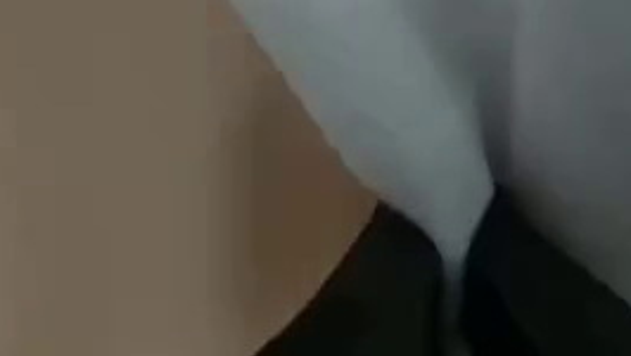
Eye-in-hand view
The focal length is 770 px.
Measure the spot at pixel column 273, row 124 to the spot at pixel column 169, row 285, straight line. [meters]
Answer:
0.032 meters.
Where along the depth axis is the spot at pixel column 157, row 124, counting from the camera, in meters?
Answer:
0.123 meters.
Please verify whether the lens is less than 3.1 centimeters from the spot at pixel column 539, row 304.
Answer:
No.
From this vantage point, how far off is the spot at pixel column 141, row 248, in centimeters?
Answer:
12.8 centimeters.
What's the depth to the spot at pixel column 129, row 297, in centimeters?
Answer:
13.0 centimeters.
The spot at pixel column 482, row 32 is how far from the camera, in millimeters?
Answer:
107 millimeters.
